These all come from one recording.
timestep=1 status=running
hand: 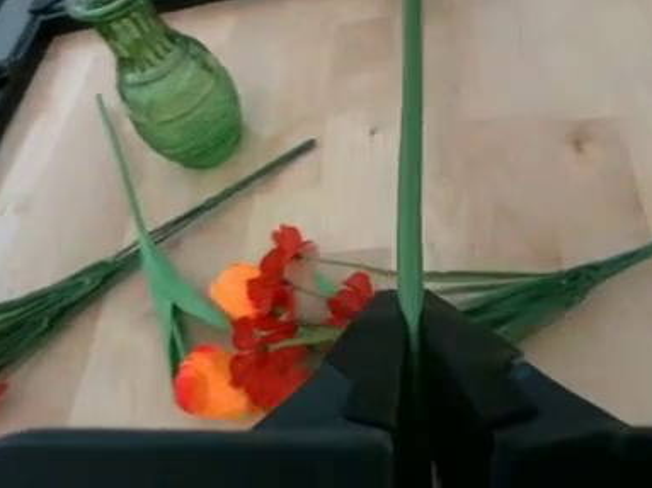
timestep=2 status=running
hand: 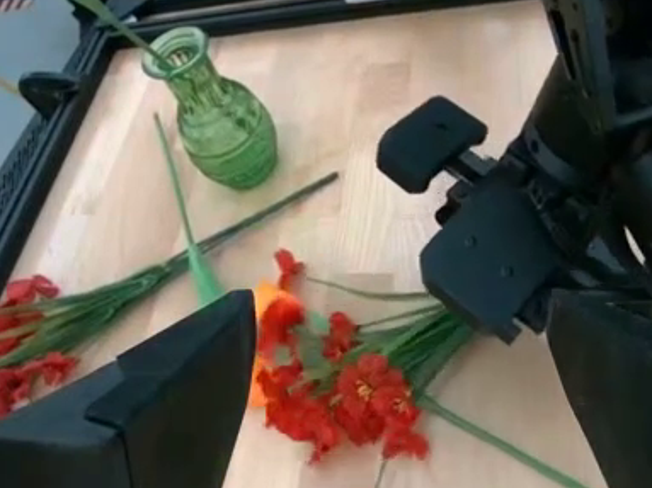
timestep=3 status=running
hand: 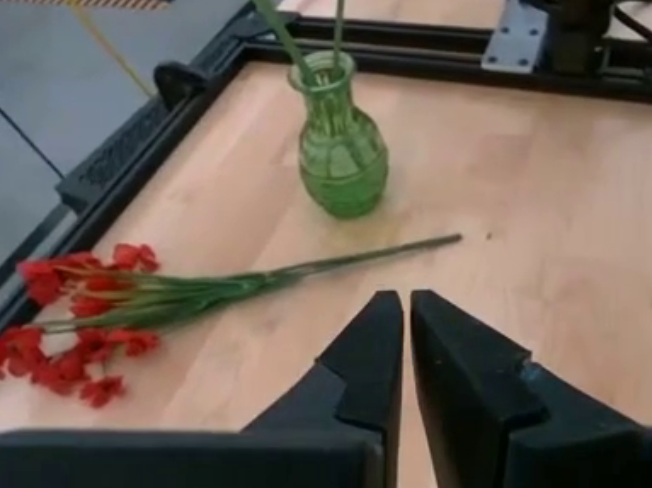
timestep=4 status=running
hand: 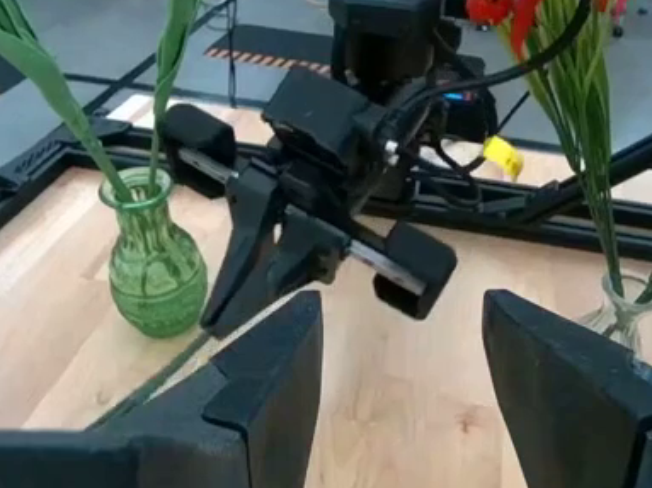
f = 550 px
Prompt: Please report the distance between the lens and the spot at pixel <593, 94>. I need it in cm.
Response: About 26.2 cm

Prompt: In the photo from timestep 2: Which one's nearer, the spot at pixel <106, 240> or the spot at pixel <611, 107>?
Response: The spot at pixel <611, 107>

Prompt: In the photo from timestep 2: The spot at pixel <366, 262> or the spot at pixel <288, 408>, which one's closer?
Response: The spot at pixel <288, 408>

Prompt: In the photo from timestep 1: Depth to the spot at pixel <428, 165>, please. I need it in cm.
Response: About 34.7 cm

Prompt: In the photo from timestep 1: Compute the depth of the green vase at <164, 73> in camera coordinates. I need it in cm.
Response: About 34.0 cm

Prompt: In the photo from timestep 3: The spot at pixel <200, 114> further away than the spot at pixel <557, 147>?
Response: Yes

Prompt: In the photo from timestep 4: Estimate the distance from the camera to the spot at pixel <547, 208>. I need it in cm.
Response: About 54.0 cm

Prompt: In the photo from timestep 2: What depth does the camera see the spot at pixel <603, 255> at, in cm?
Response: About 22.1 cm

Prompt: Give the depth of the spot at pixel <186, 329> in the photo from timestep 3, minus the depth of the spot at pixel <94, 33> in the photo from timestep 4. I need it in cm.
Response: -281.5 cm

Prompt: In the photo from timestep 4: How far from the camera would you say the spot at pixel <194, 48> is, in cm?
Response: About 306.8 cm

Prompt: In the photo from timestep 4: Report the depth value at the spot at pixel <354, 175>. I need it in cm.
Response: About 28.9 cm

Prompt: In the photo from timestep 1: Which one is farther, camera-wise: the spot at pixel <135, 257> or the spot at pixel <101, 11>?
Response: The spot at pixel <135, 257>

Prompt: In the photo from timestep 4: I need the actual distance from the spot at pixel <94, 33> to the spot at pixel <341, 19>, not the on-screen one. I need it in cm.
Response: About 345.5 cm

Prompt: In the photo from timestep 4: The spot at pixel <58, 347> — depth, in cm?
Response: About 44.8 cm

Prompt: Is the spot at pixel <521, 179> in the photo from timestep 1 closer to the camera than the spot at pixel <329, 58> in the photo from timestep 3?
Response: Yes

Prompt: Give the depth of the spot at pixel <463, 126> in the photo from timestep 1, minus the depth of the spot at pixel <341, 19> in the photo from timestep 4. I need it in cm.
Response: 7.3 cm

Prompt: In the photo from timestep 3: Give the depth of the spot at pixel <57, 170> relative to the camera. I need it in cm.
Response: About 205.4 cm

